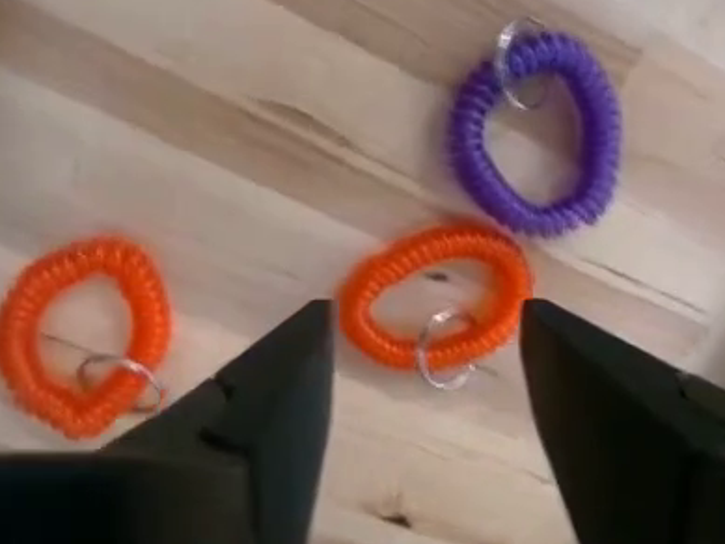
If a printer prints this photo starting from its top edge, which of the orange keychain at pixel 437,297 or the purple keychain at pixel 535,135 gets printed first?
the purple keychain
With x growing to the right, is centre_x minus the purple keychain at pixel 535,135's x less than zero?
yes
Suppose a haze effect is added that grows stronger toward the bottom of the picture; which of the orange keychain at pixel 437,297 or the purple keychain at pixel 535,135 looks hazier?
the orange keychain
